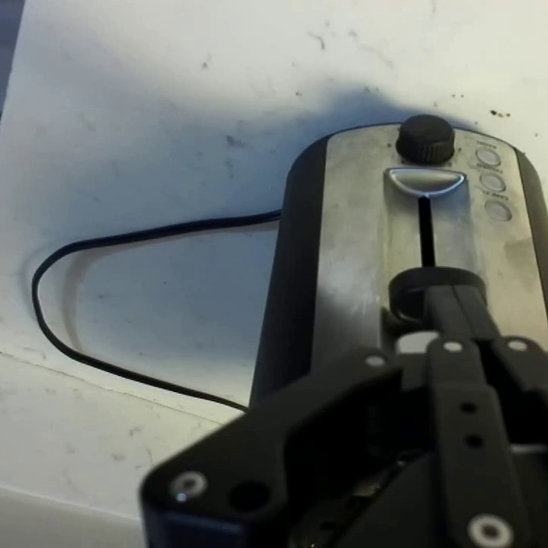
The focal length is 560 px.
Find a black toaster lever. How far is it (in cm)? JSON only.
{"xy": [406, 292], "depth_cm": 20.2}
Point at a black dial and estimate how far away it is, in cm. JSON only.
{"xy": [425, 138], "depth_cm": 26.6}
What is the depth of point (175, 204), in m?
0.367
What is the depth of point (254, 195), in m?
0.358
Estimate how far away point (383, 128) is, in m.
0.291
